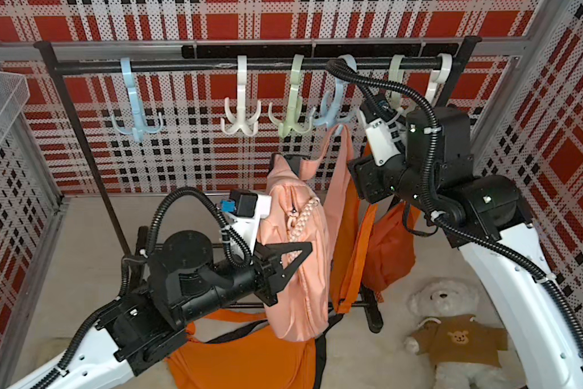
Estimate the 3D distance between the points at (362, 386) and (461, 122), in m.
0.612
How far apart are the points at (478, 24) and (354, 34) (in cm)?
26.1
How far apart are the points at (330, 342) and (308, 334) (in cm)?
29.6
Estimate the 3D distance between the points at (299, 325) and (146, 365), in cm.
28.3
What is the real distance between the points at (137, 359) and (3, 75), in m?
0.760
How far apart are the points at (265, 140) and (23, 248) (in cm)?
71.3
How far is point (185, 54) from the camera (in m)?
0.896
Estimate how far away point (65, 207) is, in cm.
123.8
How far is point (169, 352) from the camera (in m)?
0.492
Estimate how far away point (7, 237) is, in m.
1.032
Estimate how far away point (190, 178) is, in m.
1.265
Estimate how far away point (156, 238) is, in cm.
45.5
